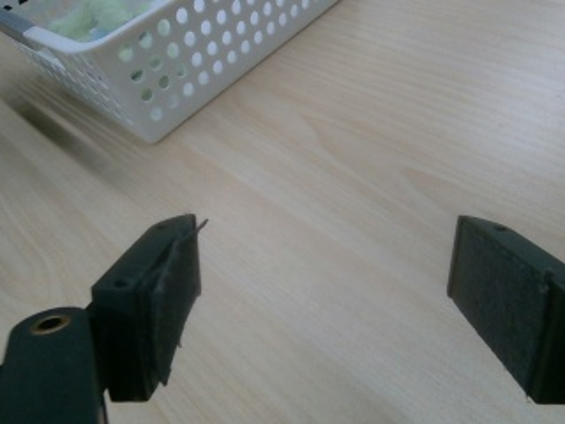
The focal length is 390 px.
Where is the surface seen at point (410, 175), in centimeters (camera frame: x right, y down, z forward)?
(7.5, -2.1, 22.4)

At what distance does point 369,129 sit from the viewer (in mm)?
252

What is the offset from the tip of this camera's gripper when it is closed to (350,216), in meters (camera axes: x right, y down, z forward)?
(0.027, -0.004, 0.103)

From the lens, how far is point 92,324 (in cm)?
6.7

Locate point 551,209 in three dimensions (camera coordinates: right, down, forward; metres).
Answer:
(0.140, -0.001, 0.196)

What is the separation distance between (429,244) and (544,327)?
0.132 metres

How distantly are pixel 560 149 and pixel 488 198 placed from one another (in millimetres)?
57

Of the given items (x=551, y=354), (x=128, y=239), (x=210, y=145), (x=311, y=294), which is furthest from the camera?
(x=210, y=145)

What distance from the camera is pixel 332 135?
0.836ft

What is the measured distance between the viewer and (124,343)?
6.7cm

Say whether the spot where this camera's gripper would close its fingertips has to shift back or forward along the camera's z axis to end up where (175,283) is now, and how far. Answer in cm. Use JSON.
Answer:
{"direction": "back", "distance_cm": 3.3}

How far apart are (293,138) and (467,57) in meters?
0.144

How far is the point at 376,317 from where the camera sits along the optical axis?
179mm

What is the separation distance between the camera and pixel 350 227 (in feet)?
0.692

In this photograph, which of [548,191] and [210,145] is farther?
[210,145]

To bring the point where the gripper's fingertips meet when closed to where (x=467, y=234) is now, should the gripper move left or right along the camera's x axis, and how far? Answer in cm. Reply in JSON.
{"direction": "right", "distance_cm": 3.4}

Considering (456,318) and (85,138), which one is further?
(85,138)

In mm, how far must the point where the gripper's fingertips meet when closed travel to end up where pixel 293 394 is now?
90

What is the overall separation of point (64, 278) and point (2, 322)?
0.124 feet

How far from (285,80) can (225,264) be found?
16.1 cm

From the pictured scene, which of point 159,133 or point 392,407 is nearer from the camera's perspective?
point 392,407

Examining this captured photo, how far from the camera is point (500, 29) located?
29.0 cm

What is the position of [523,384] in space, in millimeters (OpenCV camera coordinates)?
(46, 33, 73)

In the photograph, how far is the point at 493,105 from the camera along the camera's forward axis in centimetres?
24.5

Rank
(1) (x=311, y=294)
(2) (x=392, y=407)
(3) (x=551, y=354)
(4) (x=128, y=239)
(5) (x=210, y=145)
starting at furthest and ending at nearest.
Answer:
(5) (x=210, y=145), (4) (x=128, y=239), (1) (x=311, y=294), (2) (x=392, y=407), (3) (x=551, y=354)

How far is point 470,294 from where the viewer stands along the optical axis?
0.091m
